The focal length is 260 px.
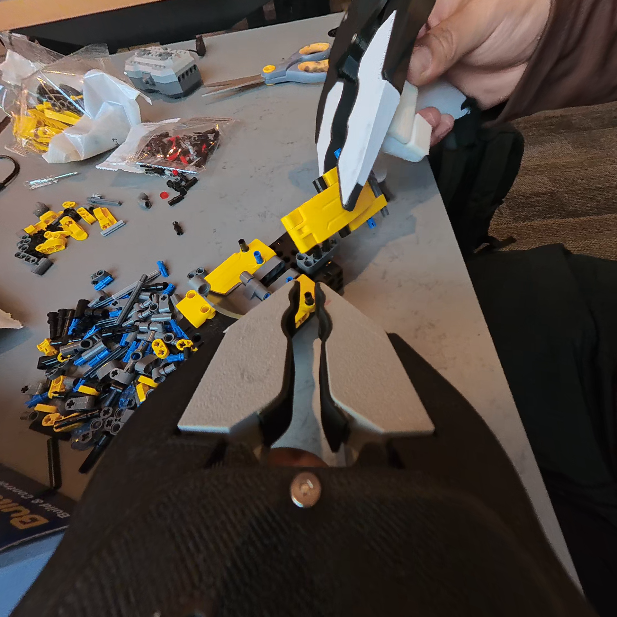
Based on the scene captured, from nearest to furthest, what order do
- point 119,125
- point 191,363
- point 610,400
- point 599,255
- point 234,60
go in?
point 191,363 < point 610,400 < point 119,125 < point 234,60 < point 599,255

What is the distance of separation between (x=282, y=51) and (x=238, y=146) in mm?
232

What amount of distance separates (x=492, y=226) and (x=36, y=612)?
129.8cm

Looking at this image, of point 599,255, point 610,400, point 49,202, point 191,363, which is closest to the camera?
point 191,363

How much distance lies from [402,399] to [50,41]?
0.860 meters

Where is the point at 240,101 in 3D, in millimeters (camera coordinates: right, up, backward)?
(-91, 277, -345)

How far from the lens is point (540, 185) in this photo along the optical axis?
3.547 ft

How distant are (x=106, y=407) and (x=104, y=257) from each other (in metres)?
0.146

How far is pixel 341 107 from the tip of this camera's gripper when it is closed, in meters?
0.126

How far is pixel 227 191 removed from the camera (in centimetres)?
26.6

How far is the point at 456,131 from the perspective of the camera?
0.680 ft

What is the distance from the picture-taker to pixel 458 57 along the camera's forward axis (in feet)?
0.531

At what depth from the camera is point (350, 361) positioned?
83mm

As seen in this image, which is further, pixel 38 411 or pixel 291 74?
pixel 291 74

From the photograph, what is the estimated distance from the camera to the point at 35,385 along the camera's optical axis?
0.184 meters

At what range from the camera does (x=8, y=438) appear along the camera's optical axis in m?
0.177

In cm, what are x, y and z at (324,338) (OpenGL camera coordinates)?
(0.6, -1.2, -10.4)

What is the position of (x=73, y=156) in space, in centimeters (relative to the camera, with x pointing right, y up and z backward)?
(-27.0, 17.4, -29.8)

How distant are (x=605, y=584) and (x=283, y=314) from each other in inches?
12.54

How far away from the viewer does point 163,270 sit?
22.2cm

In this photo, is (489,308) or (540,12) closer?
(540,12)

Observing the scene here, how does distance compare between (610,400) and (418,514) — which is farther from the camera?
(610,400)

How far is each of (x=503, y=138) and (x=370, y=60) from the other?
685 millimetres

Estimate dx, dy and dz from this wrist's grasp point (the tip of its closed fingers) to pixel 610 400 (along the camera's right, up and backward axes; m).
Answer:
(0.258, -0.094, -0.068)

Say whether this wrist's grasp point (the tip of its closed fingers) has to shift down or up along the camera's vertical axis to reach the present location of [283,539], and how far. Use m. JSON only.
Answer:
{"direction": "down", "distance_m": 0.054}

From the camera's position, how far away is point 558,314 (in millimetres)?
255

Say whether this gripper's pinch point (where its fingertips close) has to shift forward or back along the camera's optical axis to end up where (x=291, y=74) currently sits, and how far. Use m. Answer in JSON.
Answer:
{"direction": "forward", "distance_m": 0.187}
